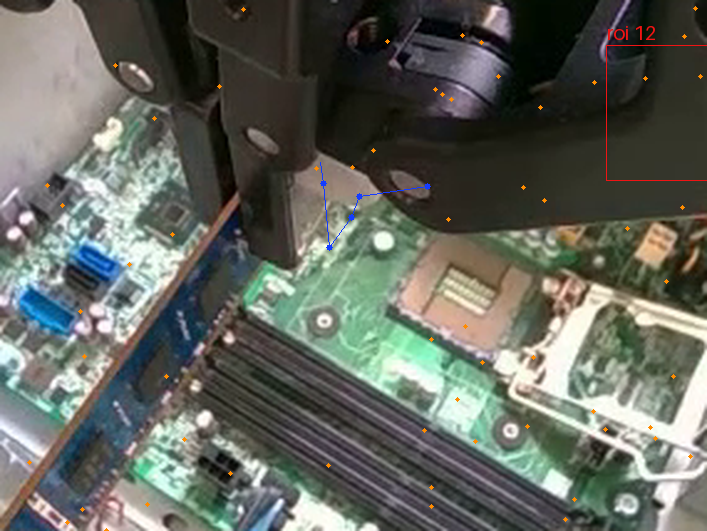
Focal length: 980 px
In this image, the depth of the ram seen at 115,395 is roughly 14.5 centimetres.
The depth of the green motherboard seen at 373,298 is 36.5 centimetres.
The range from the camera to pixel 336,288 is 36.6 centimetres.
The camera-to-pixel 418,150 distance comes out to 11.1 centimetres.
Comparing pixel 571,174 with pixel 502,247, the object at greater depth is pixel 502,247.
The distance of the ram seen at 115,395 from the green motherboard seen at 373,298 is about 22.4 centimetres.
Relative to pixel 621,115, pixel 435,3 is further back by 2.2 centimetres.
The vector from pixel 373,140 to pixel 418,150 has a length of 0.7 centimetres.
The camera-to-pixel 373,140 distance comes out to 11.5 centimetres.
